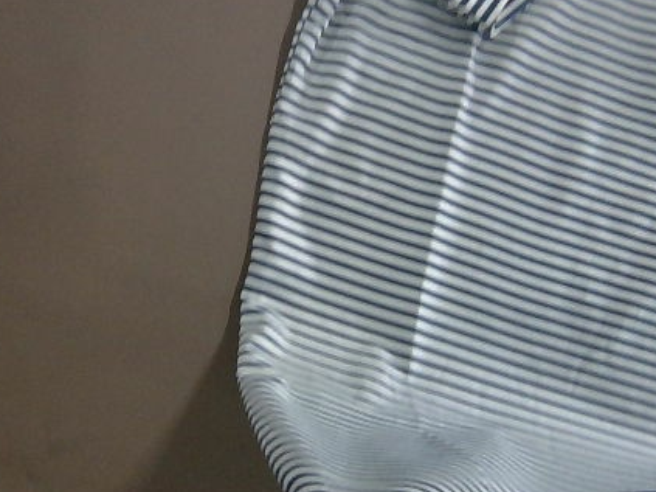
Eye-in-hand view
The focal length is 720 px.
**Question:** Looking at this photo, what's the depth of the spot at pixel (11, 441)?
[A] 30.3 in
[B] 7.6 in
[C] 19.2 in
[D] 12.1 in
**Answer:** [D] 12.1 in

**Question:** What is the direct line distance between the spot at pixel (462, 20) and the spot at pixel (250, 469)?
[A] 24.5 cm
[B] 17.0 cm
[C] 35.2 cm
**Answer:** [A] 24.5 cm

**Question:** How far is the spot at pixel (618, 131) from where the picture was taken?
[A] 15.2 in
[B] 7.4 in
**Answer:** [A] 15.2 in

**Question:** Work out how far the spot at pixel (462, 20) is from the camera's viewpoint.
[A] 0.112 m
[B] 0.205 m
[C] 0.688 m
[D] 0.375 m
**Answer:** [D] 0.375 m

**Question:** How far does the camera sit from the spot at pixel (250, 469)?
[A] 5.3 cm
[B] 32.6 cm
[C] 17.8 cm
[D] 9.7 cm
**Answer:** [B] 32.6 cm

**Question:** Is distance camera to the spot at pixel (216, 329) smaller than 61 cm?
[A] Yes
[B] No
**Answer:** [A] Yes

